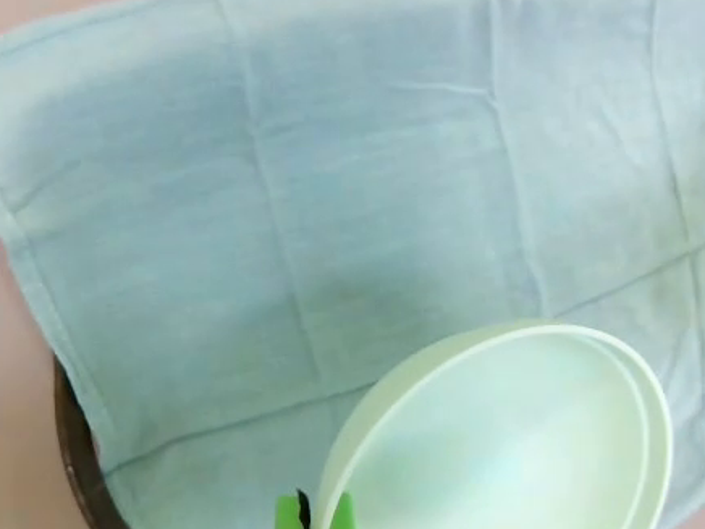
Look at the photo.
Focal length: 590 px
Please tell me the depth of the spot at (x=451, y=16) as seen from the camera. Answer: 24.1 centimeters.
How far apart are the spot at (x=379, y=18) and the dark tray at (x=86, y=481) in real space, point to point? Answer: 21.9 centimeters.
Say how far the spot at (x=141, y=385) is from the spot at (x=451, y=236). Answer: 14.1 centimeters.
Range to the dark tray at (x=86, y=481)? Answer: 20.3 centimeters.
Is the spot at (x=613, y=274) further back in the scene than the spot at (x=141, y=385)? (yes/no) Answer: Yes.
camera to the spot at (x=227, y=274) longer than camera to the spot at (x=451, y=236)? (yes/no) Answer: No.
